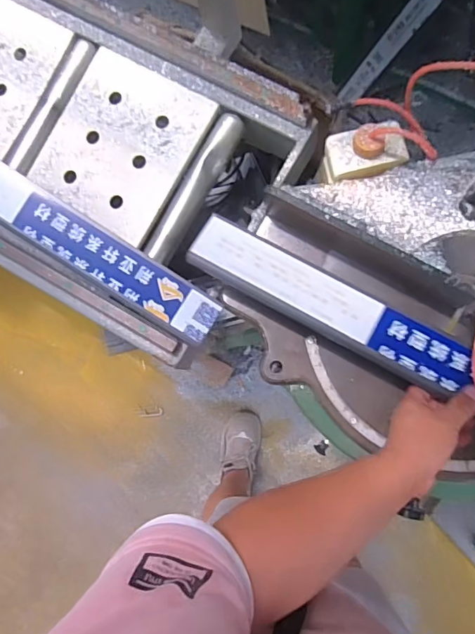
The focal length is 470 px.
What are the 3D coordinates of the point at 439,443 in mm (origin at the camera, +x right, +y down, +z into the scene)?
(203, 129, 465)

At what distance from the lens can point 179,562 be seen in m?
0.309

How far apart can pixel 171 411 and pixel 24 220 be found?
0.893 metres

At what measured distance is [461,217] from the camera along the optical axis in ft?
1.966

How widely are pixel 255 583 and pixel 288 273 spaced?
33.5 centimetres

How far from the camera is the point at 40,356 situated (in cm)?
151.5

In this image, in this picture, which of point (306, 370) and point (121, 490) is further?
point (121, 490)

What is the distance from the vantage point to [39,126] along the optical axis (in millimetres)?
714

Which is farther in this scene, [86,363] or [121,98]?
[86,363]

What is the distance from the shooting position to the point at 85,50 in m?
0.711

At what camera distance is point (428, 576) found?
46.58 inches

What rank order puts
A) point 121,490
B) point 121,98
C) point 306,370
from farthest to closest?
point 121,490 → point 121,98 → point 306,370

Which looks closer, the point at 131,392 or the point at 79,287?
the point at 79,287

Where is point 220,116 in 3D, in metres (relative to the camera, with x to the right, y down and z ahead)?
(-0.022, -0.277, 0.676)

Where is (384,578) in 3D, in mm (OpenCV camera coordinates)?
(396, 708, 1233)

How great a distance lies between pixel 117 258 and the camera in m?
0.620

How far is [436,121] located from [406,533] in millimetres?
1148

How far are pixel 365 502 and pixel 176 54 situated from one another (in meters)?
0.629

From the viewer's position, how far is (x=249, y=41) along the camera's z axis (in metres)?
1.464

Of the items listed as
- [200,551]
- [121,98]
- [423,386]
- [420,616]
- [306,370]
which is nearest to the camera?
[200,551]

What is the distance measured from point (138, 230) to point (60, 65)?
0.910ft

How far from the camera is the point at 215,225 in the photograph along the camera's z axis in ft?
1.931

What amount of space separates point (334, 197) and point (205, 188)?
0.181 meters
